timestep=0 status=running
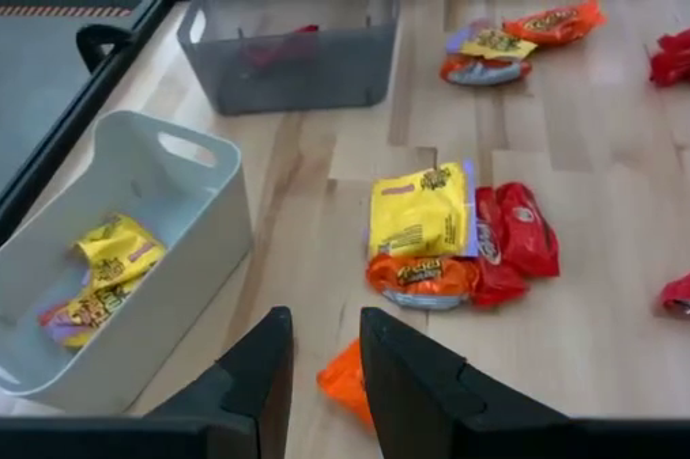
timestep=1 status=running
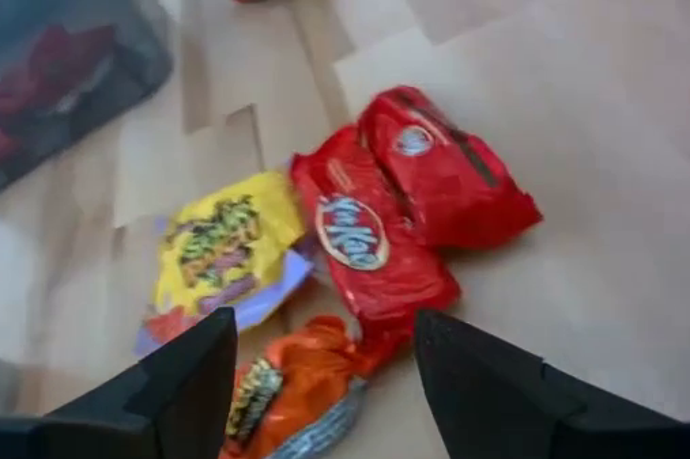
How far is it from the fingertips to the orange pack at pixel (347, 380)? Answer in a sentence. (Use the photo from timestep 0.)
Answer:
The distance separating the orange pack at pixel (347, 380) from the fingertips is 0.153 m.
